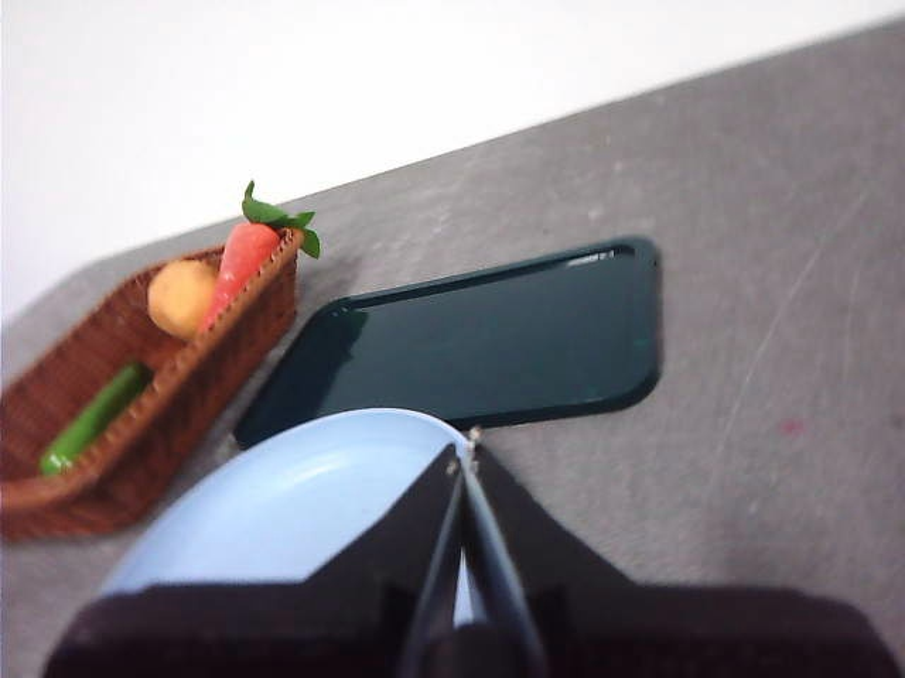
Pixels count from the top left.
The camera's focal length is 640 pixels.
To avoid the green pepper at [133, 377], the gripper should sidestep right.
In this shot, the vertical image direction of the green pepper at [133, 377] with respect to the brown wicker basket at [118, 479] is up.
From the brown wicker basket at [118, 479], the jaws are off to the right as seen in the photo.
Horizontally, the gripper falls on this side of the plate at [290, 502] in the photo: right
